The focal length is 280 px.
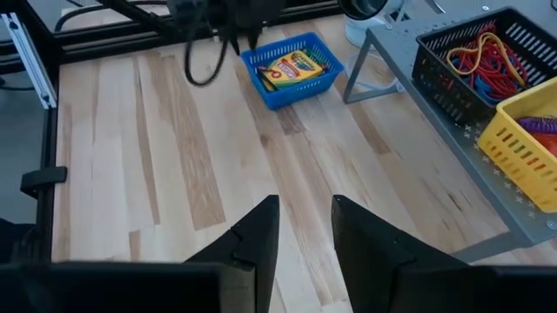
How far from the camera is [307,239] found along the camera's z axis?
1.315ft

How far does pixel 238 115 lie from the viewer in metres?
0.506

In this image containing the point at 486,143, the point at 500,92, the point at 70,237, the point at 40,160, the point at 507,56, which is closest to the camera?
the point at 486,143

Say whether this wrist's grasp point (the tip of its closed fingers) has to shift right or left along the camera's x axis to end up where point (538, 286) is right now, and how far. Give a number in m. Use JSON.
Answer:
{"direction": "right", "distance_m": 0.021}

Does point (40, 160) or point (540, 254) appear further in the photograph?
point (40, 160)

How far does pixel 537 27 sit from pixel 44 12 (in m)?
0.827

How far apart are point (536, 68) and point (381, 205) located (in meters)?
0.255

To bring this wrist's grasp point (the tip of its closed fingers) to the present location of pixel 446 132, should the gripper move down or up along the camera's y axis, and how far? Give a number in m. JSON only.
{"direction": "up", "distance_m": 0.048}

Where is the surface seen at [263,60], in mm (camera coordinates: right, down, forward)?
(-30, -182, 523)

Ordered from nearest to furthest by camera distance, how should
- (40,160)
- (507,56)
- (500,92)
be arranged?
(500,92), (507,56), (40,160)

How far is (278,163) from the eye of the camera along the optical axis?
1.510 feet

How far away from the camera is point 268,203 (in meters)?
0.095

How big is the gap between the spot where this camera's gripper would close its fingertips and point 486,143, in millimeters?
274

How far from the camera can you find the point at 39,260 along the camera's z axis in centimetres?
36.8

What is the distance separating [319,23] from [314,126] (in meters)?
0.298

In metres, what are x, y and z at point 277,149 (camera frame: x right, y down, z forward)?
(-0.004, -0.016, 0.473)

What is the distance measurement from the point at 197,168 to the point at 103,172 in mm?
146

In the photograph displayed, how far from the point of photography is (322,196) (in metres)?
0.434

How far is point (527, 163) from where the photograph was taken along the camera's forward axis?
261 mm

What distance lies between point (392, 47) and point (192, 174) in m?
0.345

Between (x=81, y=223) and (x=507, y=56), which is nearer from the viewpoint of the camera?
(x=507, y=56)

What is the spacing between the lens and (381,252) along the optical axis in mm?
63

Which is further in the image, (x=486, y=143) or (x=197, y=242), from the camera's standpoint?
(x=197, y=242)

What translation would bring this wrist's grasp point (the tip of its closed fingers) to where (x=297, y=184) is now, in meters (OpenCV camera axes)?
(0.017, 0.023, 0.333)

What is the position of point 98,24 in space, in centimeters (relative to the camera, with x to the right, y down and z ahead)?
(-39.0, -28.9, 60.2)

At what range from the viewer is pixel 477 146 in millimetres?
304

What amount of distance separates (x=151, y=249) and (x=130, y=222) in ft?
0.180
